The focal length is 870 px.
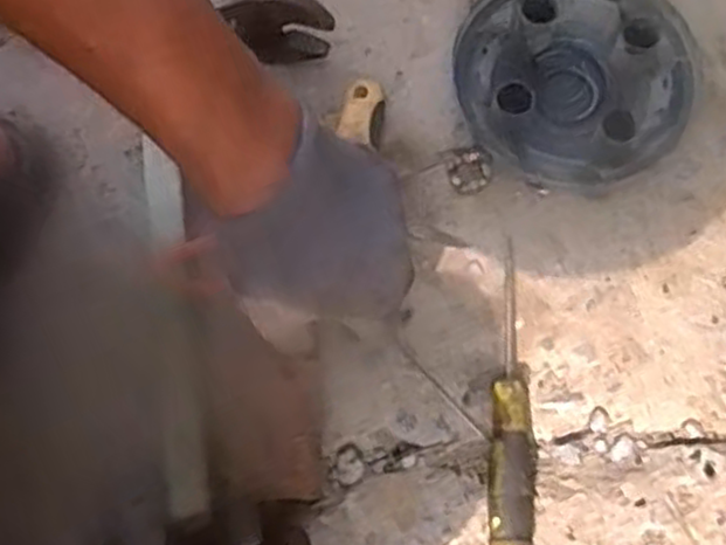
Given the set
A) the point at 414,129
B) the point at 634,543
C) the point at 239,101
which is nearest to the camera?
the point at 239,101

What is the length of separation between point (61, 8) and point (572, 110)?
15.27 inches

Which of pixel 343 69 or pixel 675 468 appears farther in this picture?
pixel 343 69

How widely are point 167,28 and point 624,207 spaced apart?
0.36 m

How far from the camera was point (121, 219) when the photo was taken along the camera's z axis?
605mm

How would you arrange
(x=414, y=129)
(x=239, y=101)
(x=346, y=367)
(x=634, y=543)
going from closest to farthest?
(x=239, y=101), (x=634, y=543), (x=346, y=367), (x=414, y=129)

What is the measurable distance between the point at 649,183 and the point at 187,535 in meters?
0.37

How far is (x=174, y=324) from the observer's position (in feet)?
1.82

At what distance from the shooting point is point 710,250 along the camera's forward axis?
0.55 meters

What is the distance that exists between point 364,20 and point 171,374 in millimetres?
294

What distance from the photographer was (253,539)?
0.48 m

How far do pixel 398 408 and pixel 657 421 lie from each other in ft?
0.53

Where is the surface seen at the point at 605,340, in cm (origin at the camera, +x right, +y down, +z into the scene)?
(15.5, 4.4, 54.4)

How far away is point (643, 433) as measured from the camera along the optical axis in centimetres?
52.9

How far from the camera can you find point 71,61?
0.32 metres

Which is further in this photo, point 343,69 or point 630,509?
point 343,69

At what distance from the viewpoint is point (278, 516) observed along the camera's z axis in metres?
0.48

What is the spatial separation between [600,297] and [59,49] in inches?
14.43

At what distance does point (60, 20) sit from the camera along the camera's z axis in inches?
11.71

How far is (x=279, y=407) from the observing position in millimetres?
499

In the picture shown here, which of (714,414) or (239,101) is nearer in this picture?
(239,101)

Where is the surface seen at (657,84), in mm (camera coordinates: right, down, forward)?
(201, -128, 581)

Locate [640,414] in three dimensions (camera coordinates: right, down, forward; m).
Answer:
(0.173, 0.089, 0.531)
